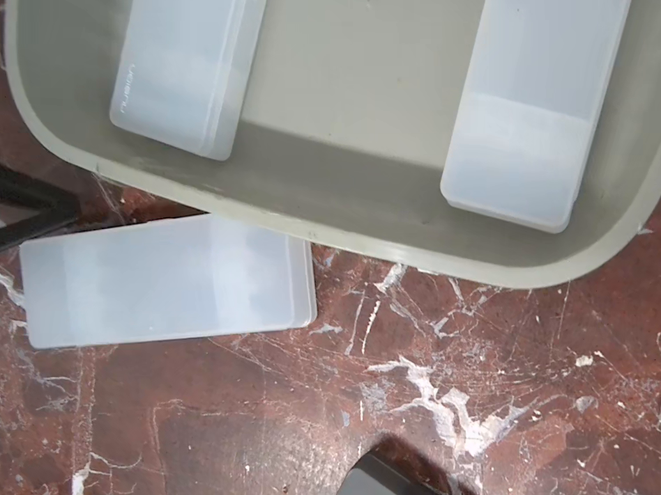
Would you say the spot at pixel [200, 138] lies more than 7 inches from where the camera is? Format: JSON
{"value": true}
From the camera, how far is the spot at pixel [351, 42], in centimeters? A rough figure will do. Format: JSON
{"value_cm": 30}
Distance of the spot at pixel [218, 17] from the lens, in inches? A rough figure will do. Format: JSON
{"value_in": 12}
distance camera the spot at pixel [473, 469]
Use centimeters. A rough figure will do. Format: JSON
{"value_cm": 25}
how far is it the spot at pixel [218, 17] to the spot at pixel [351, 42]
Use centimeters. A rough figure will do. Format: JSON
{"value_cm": 7}
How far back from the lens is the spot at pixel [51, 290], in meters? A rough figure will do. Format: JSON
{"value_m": 0.36}
